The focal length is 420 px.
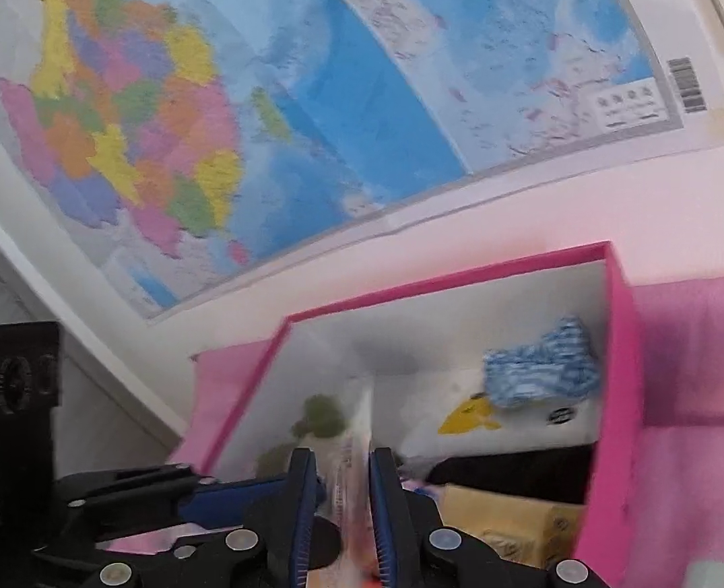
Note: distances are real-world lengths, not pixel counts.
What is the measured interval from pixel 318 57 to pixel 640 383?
0.261 m

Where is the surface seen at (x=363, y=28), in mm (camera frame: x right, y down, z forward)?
(2, -152, 202)

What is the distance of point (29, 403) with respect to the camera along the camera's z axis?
0.378 feet

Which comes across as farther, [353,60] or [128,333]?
[128,333]

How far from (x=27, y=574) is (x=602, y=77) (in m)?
0.303

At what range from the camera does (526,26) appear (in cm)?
16.2

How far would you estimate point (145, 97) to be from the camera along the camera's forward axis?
316mm

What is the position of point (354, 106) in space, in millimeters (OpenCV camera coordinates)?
(-4, -119, 244)

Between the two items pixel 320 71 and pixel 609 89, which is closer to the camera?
pixel 609 89

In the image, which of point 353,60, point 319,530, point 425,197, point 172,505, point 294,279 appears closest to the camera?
point 319,530

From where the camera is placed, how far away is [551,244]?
9.55 inches

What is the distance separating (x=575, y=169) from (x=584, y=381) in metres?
0.116

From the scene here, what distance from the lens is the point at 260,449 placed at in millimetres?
323

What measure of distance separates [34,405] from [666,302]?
316 mm

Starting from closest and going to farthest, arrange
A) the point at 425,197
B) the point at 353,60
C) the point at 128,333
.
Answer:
the point at 353,60 → the point at 425,197 → the point at 128,333

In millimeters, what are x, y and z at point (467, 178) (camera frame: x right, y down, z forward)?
(64, -72, 243)

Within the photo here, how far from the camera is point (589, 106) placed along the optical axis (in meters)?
0.173

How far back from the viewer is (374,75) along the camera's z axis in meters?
0.222

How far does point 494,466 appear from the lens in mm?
195

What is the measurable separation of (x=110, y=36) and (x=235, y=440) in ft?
1.263

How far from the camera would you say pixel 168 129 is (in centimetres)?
33.5

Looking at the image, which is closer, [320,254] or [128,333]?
[320,254]

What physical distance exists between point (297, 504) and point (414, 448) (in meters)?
0.177
